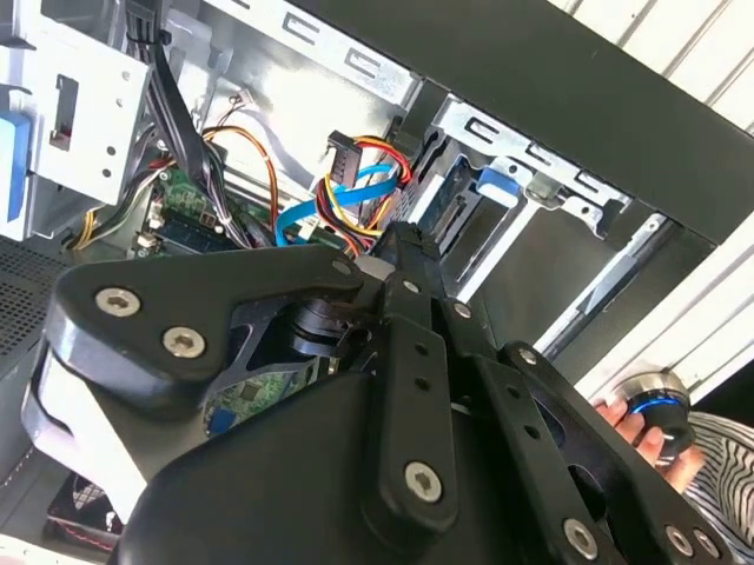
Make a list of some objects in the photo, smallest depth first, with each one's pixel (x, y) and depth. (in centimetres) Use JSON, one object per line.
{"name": "metal drive bracket", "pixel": [47, 53], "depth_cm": 16.1}
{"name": "metal drive bracket", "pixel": [463, 123], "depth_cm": 16.3}
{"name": "black cable connector", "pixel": [345, 167], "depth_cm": 19.5}
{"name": "colored wire cable", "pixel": [362, 141], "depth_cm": 20.5}
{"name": "black cable bundle", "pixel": [202, 163], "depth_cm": 23.6}
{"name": "colored wire cable", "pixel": [210, 133], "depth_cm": 31.1}
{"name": "green circuit board", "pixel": [180, 195], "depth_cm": 34.4}
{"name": "green circuit board", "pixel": [249, 398], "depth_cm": 45.4}

